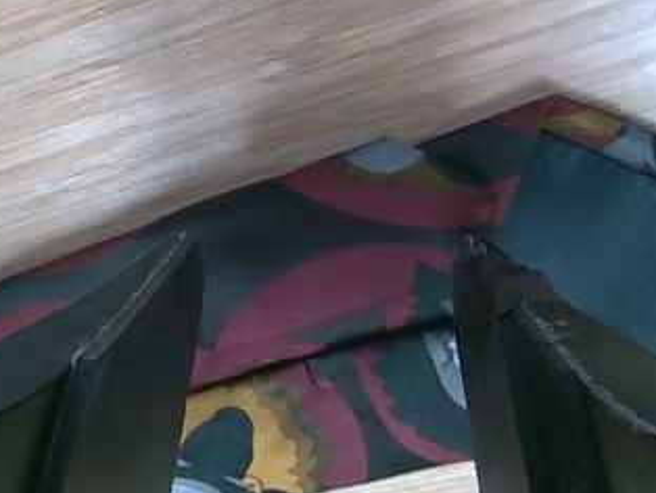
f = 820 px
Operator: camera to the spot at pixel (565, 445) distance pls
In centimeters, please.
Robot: 8.4 centimeters.
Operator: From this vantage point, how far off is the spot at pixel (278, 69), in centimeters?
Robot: 15.5 centimeters.
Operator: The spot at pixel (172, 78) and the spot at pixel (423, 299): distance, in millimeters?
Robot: 68 millimeters.
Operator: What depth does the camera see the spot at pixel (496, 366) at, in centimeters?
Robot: 11.8 centimeters.
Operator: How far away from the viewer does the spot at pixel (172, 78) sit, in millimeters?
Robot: 159 millimeters.
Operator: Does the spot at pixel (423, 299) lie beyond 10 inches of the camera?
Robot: No.
